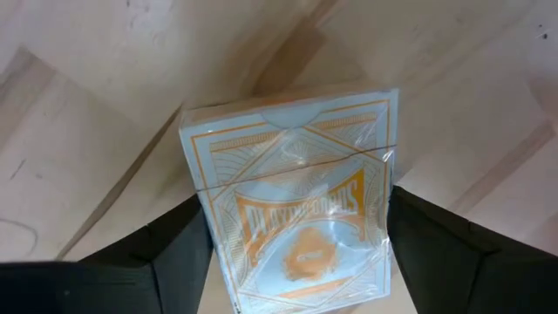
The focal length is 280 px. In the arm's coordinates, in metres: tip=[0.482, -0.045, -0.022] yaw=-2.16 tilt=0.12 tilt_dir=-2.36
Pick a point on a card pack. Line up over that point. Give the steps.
Card pack: pixel (292, 196)
Spot straight below the gripper: (303, 202)
Error right in the image ≈ -0.009 m
Error up in the image ≈ 0.018 m
Image right, in the arm's axes = (cos(yaw), sin(yaw)) = (cos(-2.16), sin(-2.16)) = (-0.556, -0.831)
Image up, in the arm's axes = (-sin(yaw), cos(yaw)) = (0.831, -0.556)
Move = error right × image right + error up × image up = -0.009 × (-0.556, -0.831) + 0.018 × (0.831, -0.556) = (0.020, -0.003) m
Goal = tip + move = (0.482, -0.045) + (0.020, -0.003) = (0.502, -0.048) m
Length of the move = √(0.020² + (-0.003)²) = 0.02022 m
Lined up already (within 0.02 m)? 0.02022 ≥ 0.02, so no
